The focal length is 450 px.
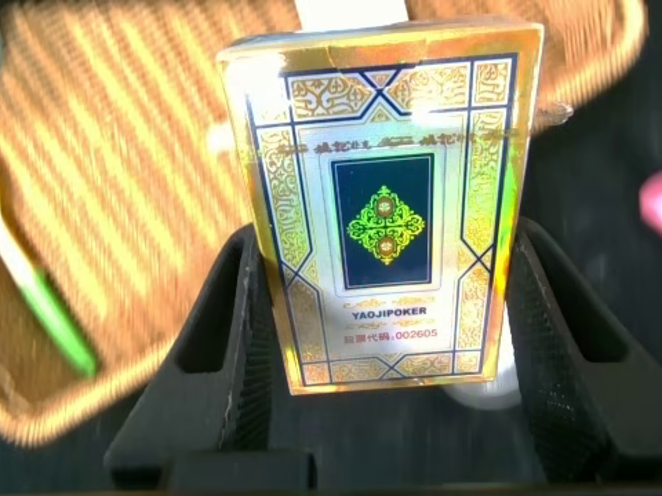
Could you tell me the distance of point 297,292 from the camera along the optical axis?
0.109m

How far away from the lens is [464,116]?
0.085 m

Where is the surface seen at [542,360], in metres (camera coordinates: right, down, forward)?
(0.042, 0.022, 0.086)

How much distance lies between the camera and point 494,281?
0.106m

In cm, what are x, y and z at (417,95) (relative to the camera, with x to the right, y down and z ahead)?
(1.6, -2.9, 8.3)

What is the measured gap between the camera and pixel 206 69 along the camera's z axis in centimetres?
29.3

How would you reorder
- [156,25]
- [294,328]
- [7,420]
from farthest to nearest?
1. [156,25]
2. [7,420]
3. [294,328]

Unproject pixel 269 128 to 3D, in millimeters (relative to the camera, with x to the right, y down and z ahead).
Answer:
(-12, -23, 87)

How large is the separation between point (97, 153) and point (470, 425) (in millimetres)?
308

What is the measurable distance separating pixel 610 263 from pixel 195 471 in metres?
0.294

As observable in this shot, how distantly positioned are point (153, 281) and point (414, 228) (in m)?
0.250

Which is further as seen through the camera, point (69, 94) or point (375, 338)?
point (69, 94)

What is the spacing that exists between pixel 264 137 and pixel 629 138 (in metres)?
0.276

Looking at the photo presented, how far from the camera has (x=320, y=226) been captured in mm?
99

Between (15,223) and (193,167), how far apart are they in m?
0.130

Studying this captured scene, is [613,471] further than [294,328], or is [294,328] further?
[294,328]

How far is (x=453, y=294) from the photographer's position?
0.354ft

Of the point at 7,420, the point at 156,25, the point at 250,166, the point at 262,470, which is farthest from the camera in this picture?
the point at 156,25

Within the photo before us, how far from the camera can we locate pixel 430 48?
0.257 feet

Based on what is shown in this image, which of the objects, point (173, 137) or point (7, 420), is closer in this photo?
point (7, 420)

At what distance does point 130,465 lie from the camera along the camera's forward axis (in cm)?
6.4

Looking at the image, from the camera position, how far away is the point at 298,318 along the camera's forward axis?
0.113 m

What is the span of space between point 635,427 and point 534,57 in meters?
0.063
